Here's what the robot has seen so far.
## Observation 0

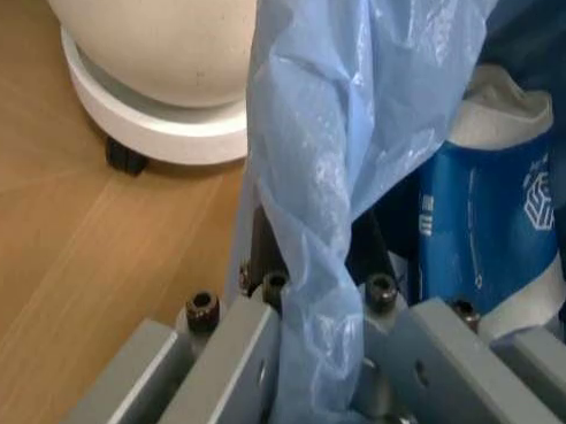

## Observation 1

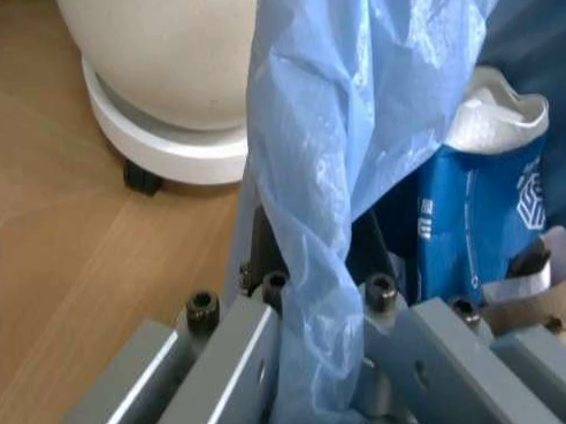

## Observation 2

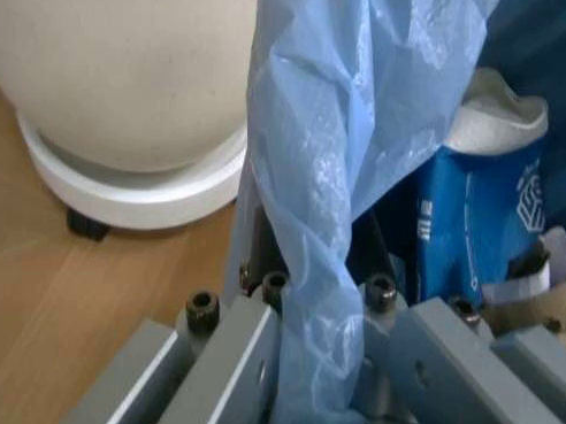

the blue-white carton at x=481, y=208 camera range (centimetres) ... 18.8
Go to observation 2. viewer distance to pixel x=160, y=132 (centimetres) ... 39.6
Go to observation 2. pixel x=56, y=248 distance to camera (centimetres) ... 53.8
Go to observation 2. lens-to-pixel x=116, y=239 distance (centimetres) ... 55.8
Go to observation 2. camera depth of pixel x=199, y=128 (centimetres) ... 41.6
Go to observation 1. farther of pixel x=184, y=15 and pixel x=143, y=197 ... pixel x=143, y=197
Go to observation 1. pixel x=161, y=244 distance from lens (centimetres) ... 55.6
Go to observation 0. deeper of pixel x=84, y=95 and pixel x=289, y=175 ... pixel x=84, y=95
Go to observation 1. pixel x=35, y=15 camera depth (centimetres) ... 73.2
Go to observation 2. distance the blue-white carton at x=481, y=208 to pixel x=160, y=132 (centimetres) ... 31.8
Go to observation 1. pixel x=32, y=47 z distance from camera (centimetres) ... 69.4
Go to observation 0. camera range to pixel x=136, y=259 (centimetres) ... 50.7
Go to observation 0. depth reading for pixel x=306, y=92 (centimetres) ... 9.2
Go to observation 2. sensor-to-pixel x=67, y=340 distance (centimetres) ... 48.6
